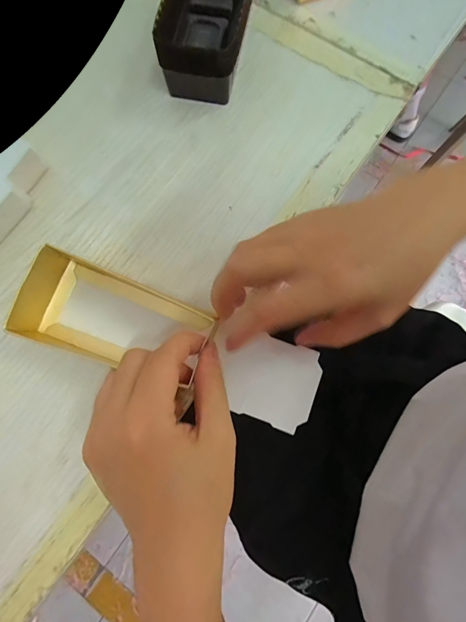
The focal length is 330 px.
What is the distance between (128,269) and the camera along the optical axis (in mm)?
229

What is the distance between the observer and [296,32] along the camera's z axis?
0.901ft

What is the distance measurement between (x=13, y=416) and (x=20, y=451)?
0.022 m

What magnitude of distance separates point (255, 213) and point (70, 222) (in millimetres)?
134

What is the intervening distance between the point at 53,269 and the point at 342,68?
0.270 m

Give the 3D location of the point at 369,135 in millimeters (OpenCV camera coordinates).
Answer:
(104, -135, 252)

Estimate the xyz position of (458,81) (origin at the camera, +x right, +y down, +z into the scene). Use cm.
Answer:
(79.4, -81.0, 115.7)

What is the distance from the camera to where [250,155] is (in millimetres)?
248

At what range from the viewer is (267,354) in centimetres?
22.0

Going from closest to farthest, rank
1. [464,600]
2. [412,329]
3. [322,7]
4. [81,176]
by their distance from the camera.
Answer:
[464,600]
[81,176]
[322,7]
[412,329]

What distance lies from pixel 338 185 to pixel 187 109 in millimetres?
132

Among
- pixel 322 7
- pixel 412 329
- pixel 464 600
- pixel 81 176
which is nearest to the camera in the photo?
pixel 464 600

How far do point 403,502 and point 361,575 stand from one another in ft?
0.220

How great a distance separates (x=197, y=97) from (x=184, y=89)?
1.1 centimetres

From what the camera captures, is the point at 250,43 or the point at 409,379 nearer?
the point at 250,43

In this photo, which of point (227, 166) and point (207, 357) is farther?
point (227, 166)

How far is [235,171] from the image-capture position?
9.68 inches

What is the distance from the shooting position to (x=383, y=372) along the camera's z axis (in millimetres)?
335

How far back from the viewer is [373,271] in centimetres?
16.3

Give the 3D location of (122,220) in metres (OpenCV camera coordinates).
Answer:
(-0.080, -0.066, 0.239)

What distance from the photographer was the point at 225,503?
0.554ft

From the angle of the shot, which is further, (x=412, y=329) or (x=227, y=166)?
(x=412, y=329)

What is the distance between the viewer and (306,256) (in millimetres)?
164
